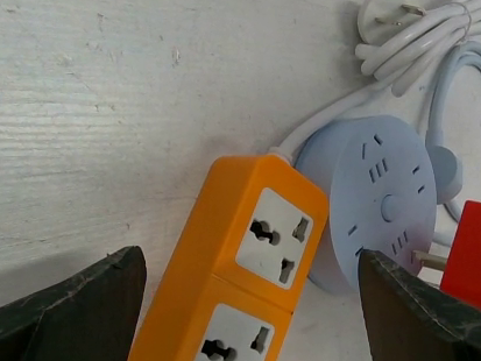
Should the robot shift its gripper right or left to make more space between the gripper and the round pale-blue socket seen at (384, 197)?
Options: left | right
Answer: left
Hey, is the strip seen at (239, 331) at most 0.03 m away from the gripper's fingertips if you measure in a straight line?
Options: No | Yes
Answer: No
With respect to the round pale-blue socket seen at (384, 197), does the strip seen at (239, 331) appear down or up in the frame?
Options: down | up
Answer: down
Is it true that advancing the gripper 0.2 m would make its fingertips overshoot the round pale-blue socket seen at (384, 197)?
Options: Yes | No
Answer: Yes
